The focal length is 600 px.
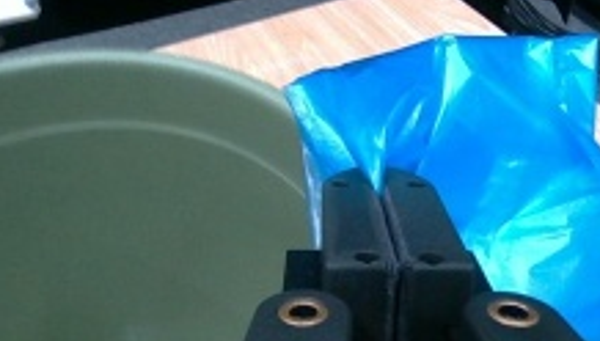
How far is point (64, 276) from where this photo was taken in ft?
0.835

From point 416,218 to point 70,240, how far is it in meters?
0.198

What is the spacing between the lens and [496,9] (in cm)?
158.2

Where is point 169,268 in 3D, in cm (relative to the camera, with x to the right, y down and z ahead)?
(-5.7, 4.3, 26.2)

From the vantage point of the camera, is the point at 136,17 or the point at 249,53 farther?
the point at 136,17

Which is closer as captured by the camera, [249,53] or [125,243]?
[125,243]

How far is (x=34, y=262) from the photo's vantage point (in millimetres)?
247

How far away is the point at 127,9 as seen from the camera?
1.432 metres

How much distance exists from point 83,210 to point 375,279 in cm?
19.6

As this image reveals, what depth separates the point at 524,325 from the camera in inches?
2.59

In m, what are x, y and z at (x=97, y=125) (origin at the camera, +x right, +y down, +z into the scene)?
(-0.078, -0.017, 0.234)

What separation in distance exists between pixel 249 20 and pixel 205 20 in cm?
10.7

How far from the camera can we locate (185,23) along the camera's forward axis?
147.0cm

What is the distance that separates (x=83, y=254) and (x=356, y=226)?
0.196m

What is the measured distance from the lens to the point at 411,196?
97 millimetres

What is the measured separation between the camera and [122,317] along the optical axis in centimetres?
26.9

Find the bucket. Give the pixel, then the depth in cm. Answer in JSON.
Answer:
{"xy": [6, 221], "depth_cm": 23.6}

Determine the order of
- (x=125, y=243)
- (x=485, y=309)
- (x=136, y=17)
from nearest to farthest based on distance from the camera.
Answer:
(x=485, y=309)
(x=125, y=243)
(x=136, y=17)

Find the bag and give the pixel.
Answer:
(516, 152)
